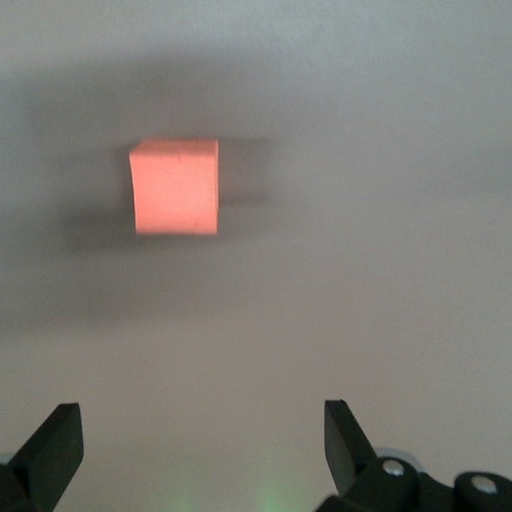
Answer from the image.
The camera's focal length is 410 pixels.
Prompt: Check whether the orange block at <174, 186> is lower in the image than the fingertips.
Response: No.

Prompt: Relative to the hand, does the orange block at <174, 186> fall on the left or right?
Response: The answer is left.

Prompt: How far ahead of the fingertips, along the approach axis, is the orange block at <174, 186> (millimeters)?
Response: 161mm along the approach axis.

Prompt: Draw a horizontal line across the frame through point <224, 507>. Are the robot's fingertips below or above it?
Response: In the frame, the robot's fingertips are above point <224, 507>.

